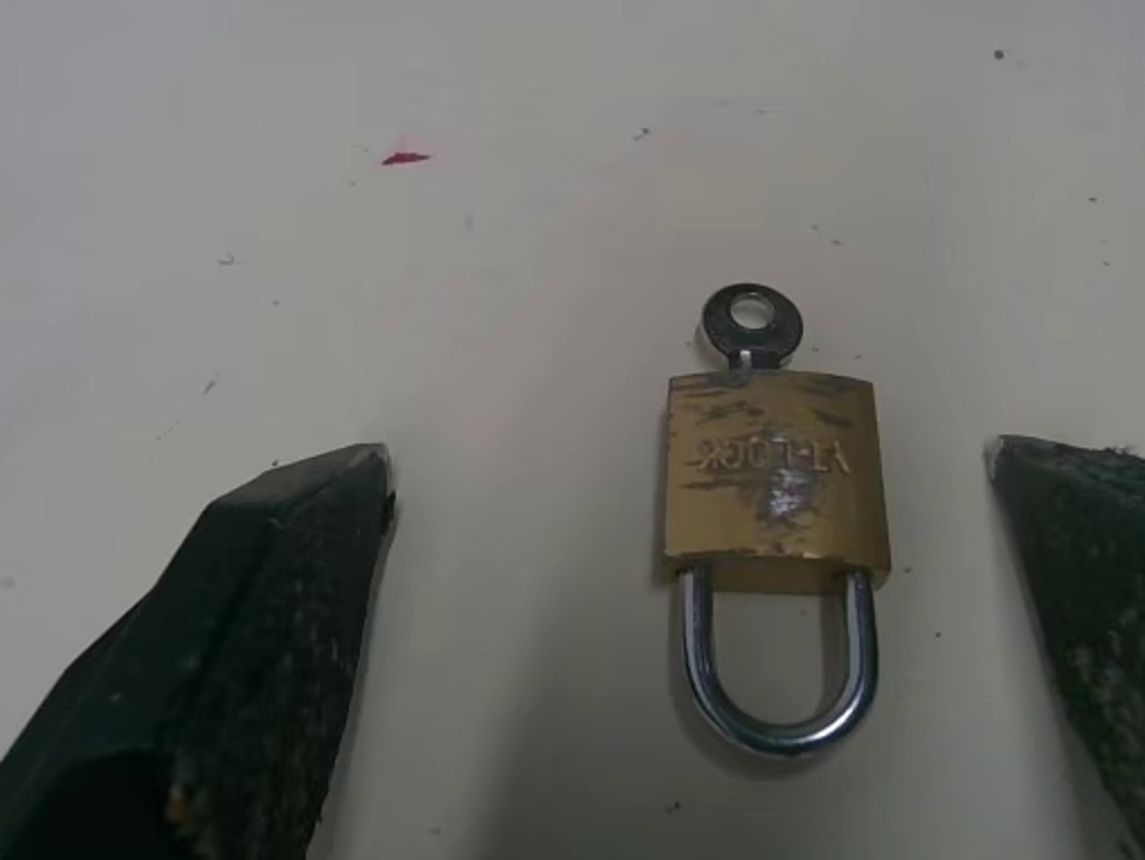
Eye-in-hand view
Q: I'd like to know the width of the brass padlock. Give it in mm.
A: 23 mm.
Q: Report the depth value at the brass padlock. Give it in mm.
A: 94 mm.
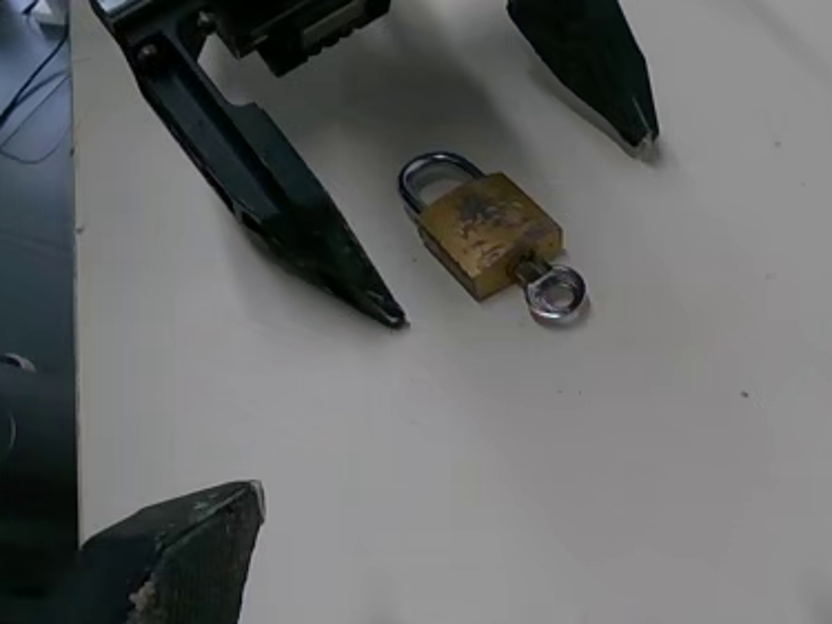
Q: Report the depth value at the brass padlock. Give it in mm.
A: 180 mm.
